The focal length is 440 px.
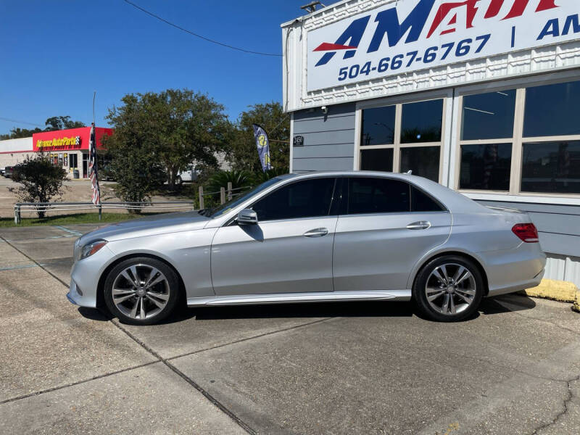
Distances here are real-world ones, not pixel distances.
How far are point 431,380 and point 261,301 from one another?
172 cm

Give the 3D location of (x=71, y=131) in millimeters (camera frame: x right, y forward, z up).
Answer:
(-23901, 48562, 9394)

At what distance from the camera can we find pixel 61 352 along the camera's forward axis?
3.73 meters

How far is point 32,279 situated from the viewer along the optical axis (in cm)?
616

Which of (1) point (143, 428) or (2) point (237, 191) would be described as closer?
(1) point (143, 428)

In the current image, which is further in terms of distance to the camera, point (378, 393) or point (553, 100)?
point (553, 100)

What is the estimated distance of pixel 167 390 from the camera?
3113mm

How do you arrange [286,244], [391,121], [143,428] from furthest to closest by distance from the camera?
[391,121] → [286,244] → [143,428]

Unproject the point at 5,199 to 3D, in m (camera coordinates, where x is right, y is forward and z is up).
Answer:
(-15.58, 24.31, 0.97)

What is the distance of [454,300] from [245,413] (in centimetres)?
266

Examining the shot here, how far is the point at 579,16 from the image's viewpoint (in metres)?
5.45

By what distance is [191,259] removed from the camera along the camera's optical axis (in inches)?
167

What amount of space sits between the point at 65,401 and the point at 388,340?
105 inches

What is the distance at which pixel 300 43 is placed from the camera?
9461 mm

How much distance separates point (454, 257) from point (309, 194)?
159cm

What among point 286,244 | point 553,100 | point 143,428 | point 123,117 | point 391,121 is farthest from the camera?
point 123,117

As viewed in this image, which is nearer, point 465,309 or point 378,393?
point 378,393

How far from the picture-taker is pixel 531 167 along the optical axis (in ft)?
20.4

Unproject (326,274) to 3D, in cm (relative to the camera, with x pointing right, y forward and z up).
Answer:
(36, 438, -56)

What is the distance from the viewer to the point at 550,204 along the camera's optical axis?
5906 mm

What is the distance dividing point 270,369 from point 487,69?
5379mm

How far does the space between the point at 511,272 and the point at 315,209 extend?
212 centimetres

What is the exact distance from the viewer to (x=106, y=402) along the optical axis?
9.66ft
